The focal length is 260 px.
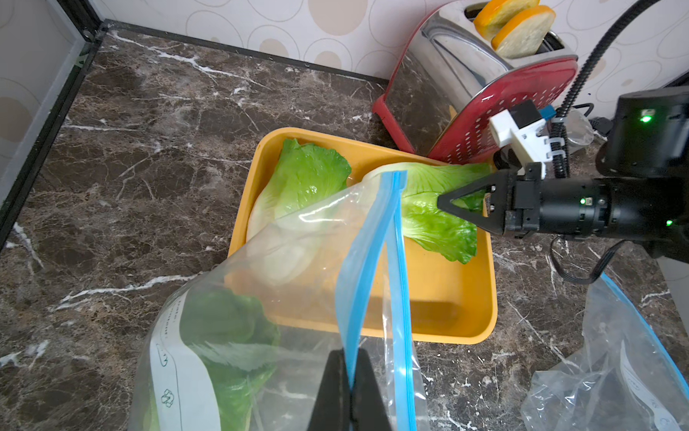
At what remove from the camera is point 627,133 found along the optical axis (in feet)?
0.71

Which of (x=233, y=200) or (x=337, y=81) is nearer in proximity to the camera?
(x=233, y=200)

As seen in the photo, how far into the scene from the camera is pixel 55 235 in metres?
0.33

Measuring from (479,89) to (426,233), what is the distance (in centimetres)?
18.6

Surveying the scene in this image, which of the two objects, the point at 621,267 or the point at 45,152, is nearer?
the point at 45,152

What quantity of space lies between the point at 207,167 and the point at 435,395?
0.46m

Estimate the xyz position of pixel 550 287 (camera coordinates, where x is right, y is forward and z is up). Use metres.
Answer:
(0.372, 0.458, -0.122)

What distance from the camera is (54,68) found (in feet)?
1.43

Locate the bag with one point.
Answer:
[300,263]

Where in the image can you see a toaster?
(511,109)

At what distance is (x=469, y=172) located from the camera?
366 millimetres

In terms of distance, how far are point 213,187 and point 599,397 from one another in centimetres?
68.4

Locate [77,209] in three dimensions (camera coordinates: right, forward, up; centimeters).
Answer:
(-35.5, 34.4, 0.8)

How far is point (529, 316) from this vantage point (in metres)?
0.43

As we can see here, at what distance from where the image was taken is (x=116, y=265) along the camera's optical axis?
331 millimetres

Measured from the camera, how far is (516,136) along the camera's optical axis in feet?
0.96

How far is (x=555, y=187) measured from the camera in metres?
0.25

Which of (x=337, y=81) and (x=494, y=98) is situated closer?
(x=494, y=98)

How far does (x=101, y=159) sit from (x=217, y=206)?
17.3 cm
